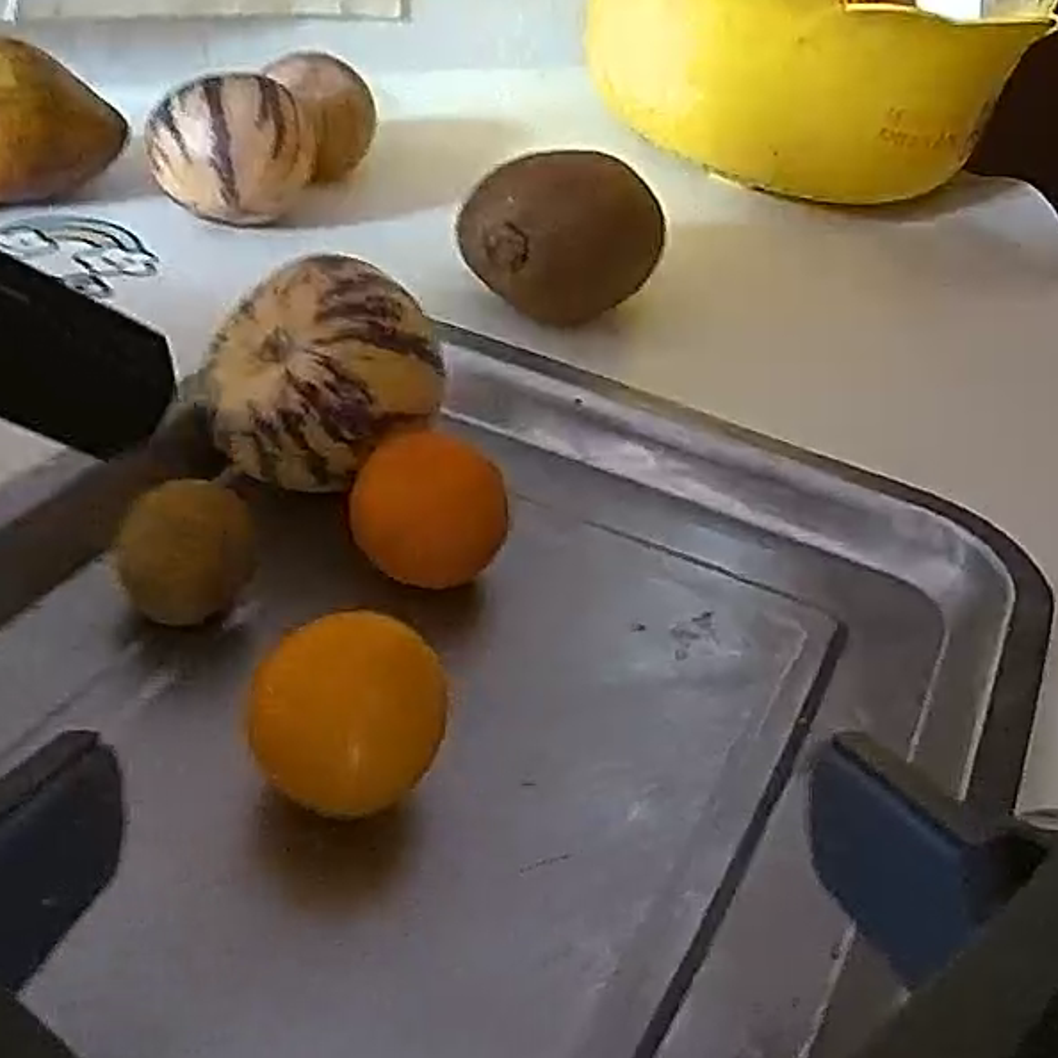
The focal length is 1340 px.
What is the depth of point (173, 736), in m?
0.23
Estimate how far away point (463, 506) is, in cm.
26.6
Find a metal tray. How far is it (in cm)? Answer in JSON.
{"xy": [594, 914], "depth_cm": 20.8}
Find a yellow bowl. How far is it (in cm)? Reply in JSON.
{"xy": [732, 61], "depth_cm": 45.7}
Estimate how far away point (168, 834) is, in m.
0.21
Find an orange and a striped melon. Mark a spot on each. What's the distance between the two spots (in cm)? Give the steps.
Orange: pixel (346, 713), depth ≈ 20.7 cm
Striped melon: pixel (326, 351), depth ≈ 27.4 cm
Gap across the image ≈ 6.2 cm
Depth gap = 27.4 − 20.7 = 6.7 cm
Total distance = √(gap across the image² + depth gap²) = √(6.2² + 6.7²) = 9.1 cm
